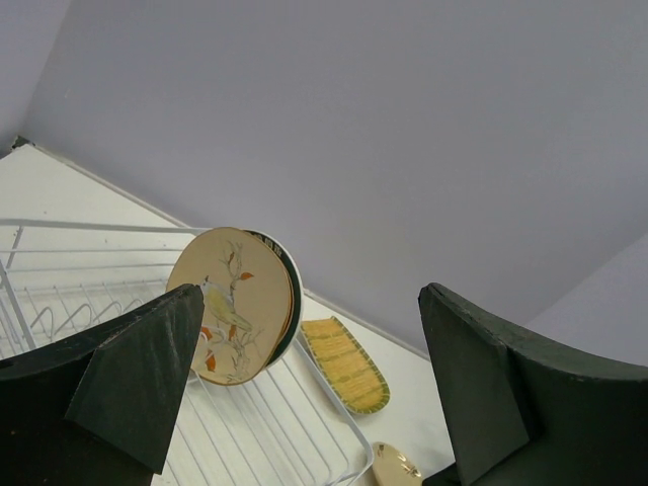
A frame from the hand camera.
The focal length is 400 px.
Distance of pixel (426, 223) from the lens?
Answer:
Somewhere near 0.851 m.
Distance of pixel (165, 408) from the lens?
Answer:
Somewhere near 0.116 m.
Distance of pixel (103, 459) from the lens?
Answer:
Somewhere near 0.084 m.
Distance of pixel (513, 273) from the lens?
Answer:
Somewhere near 0.957 m.
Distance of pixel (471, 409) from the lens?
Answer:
Somewhere near 0.102 m.
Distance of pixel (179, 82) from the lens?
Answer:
Somewhere near 0.649 m.
